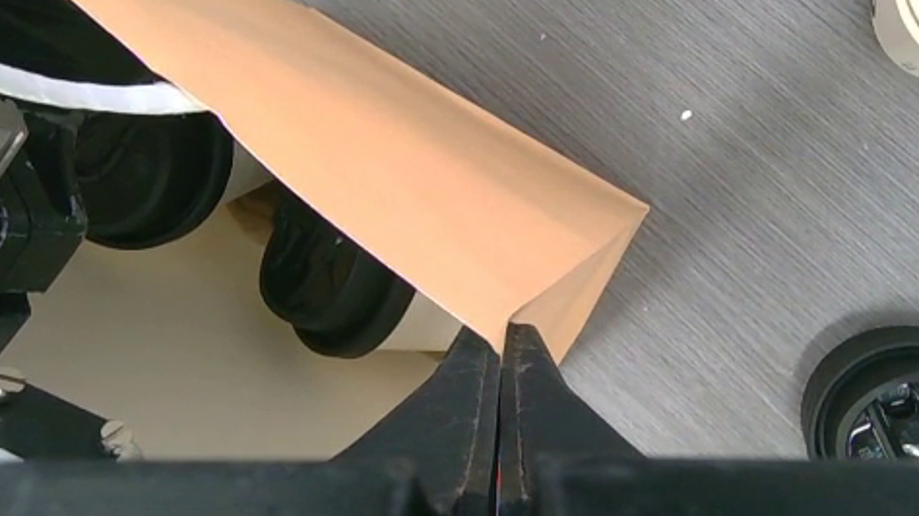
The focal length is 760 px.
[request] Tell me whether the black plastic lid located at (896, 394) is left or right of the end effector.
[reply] right
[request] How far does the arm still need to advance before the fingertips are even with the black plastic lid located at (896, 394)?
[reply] about 2.9 inches
